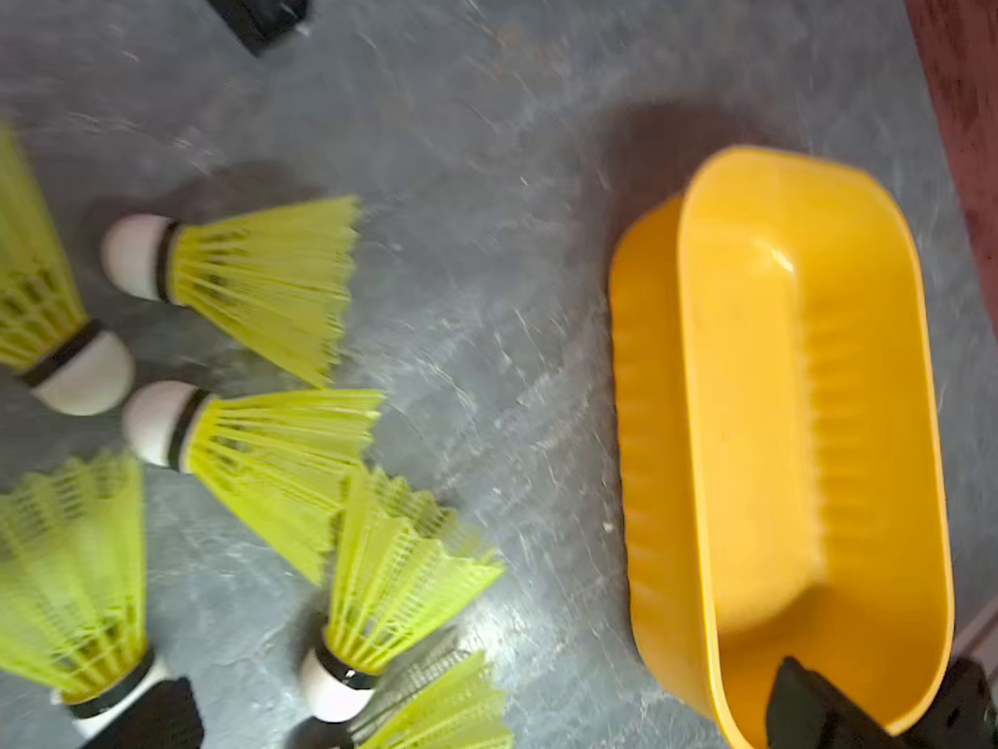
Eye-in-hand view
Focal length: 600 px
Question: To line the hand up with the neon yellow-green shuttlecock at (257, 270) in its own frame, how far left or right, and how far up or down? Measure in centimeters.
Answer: Left 7.3 centimeters, up 2.6 centimeters

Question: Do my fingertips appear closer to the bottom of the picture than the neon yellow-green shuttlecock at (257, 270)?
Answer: Yes

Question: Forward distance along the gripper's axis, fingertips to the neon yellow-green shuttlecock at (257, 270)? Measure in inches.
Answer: Approximately 4.8 inches

